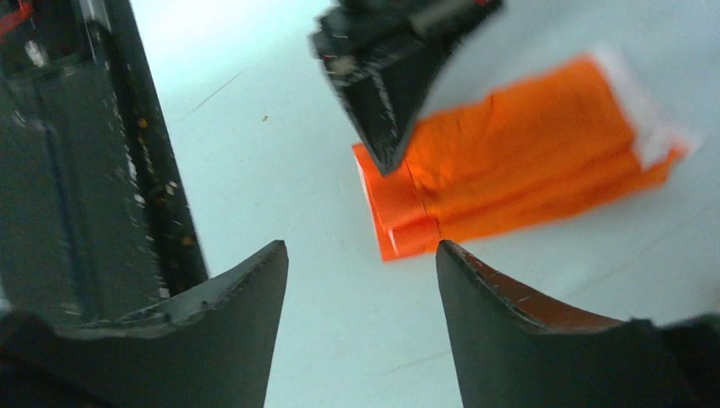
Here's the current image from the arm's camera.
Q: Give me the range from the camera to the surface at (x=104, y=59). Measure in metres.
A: Around 0.302 metres.
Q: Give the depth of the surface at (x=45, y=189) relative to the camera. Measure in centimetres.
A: The depth is 28.4 centimetres.
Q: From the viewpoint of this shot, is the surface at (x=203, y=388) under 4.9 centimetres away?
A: no
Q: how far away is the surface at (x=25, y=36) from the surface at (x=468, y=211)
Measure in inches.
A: Close to 15.4 inches.
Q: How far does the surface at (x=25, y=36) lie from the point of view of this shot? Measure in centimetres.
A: Somewhere near 30.8 centimetres.
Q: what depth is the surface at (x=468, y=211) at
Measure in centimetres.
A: Maybe 24.1 centimetres.
